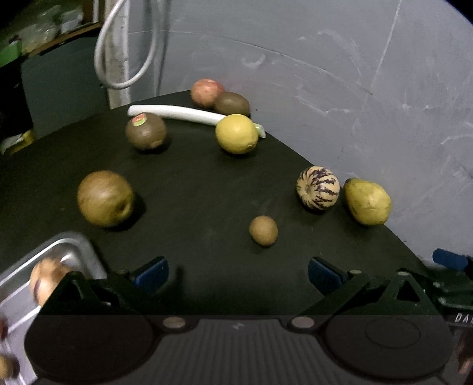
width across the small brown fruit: 2.8 centimeters
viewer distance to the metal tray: 16.6 centimeters
